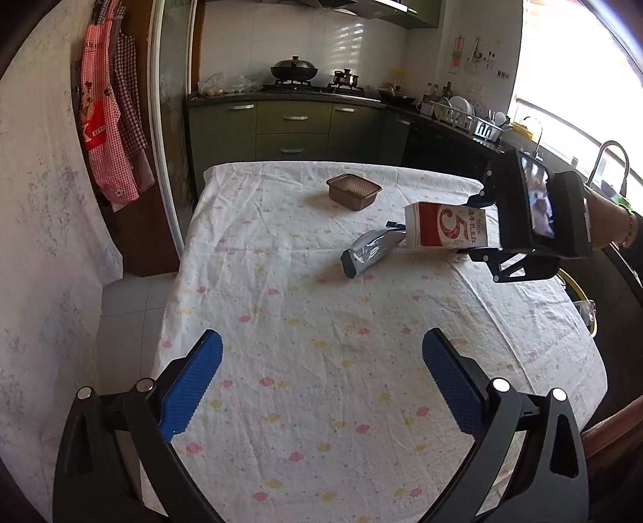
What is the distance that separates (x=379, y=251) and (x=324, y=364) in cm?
13.6

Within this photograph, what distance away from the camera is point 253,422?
13.9cm

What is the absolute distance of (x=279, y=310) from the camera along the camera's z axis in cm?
21.2

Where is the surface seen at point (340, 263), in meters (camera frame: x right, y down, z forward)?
(0.023, -0.002, 0.265)

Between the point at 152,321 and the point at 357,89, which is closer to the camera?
the point at 152,321

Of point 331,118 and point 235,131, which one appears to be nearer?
point 235,131

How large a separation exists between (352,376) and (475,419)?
0.410 feet

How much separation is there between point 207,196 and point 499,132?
1.658 m

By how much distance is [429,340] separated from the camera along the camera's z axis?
0.100m

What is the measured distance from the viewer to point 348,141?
1.489 meters

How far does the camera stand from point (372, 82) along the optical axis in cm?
164.9

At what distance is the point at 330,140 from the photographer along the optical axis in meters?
1.448

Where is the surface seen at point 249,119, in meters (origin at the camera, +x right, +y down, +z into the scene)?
(-0.400, -0.842, 1.213)

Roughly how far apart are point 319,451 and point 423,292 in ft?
0.606

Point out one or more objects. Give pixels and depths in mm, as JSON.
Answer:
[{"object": "dish rack", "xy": [469, 120], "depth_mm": 1050}, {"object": "carton", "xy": [446, 229], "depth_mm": 258}, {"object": "silver-blue foil pouch", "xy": [372, 252], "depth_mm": 252}, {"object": "brown plastic tray", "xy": [354, 192], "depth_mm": 350}]

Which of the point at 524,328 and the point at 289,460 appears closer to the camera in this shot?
the point at 289,460

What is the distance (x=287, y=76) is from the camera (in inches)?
49.57

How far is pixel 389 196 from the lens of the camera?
1.324 feet
